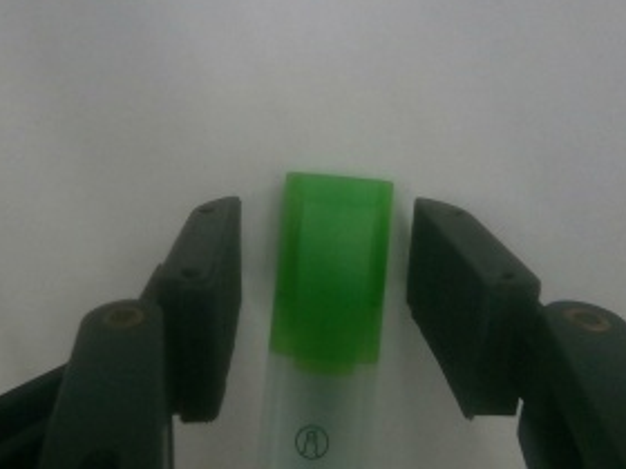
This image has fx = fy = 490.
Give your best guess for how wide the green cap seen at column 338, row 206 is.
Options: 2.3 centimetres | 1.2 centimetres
2.3 centimetres

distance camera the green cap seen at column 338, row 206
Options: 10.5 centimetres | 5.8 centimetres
10.5 centimetres

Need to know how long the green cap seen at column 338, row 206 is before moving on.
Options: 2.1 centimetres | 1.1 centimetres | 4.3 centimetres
4.3 centimetres

